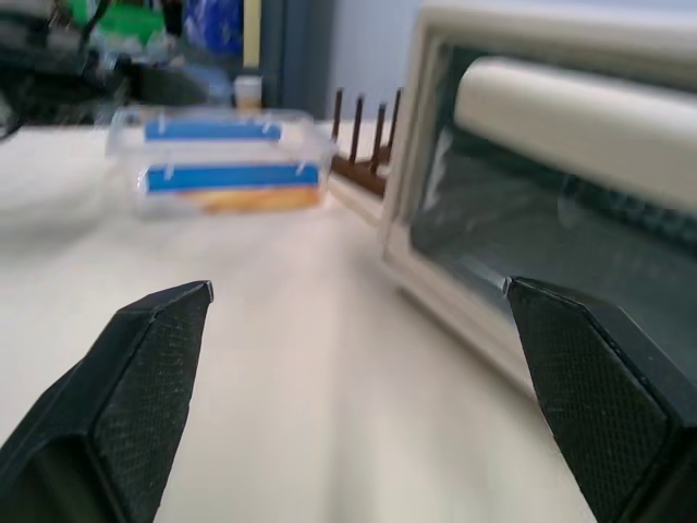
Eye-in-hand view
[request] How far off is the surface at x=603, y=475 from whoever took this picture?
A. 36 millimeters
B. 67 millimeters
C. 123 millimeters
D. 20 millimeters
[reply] B
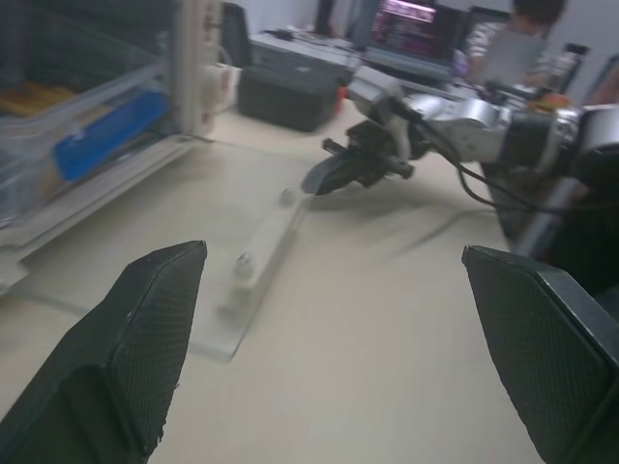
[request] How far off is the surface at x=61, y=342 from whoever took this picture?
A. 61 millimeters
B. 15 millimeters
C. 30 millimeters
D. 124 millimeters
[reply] A
